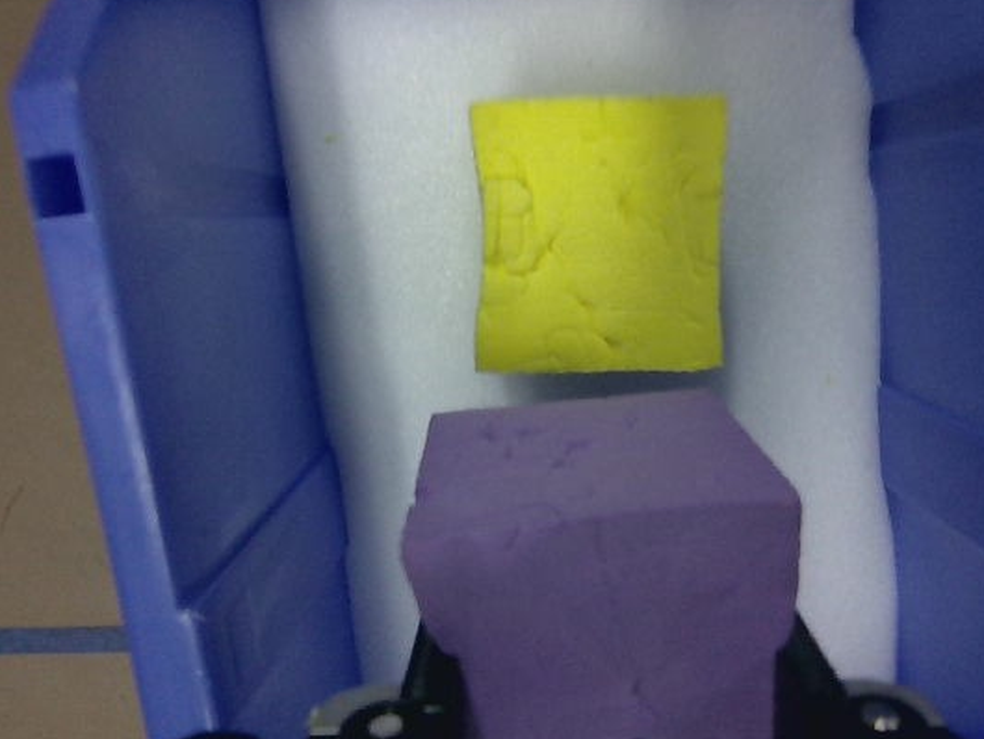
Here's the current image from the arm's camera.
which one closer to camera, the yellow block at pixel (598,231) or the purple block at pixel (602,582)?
The purple block.
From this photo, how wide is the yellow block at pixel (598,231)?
5.5 centimeters.
